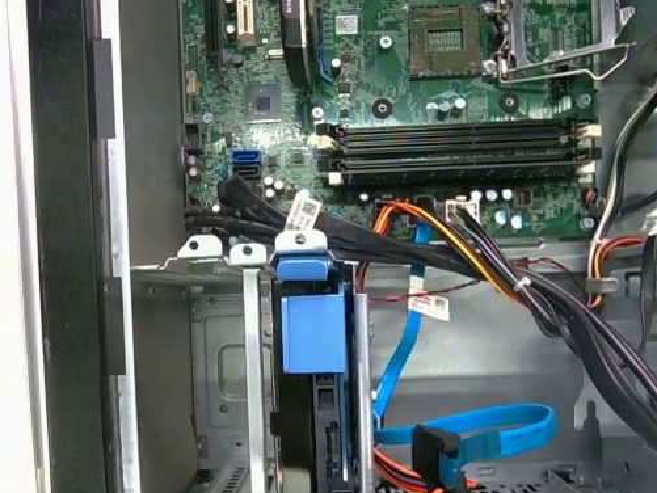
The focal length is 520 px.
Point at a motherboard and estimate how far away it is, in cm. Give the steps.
Pixel: (362, 102)
Edges: (185, 118), (594, 118)
Span in the image = 594 − 185 = 409 px
Actual span ≈ 24.3 cm
Distance from the camera = focal length × actual span / span in the image = 520 × 24.3 / 409 = 30.9 cm
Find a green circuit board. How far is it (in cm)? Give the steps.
Pixel: (226, 88)
Edges: (185, 109), (549, 118)
Span in the image = √((549 − 185)² + (118 − 109)²) = 364 px
Actual span ≈ 21.7 cm
Distance from the camera = focal length × actual span / span in the image = 520 × 21.7 / 364 = 31.0 cm
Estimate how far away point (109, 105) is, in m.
0.17
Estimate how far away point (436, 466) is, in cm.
19.0
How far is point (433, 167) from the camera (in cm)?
29.9
